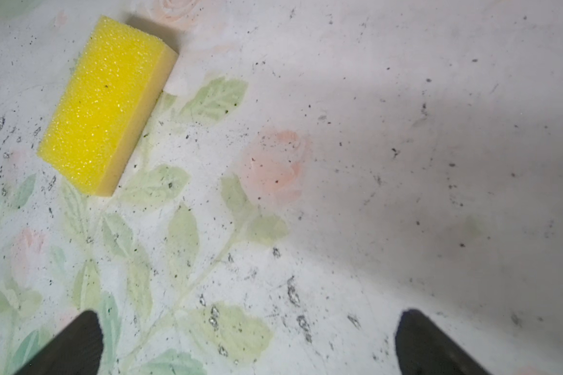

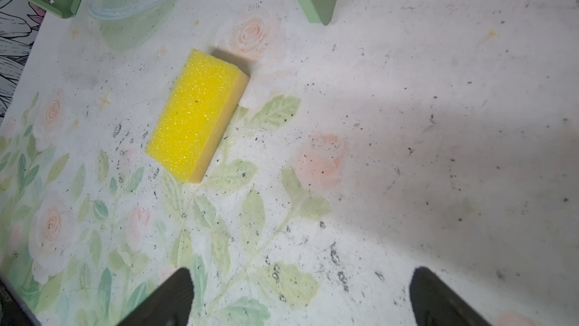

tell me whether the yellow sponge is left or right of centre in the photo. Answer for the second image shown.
left
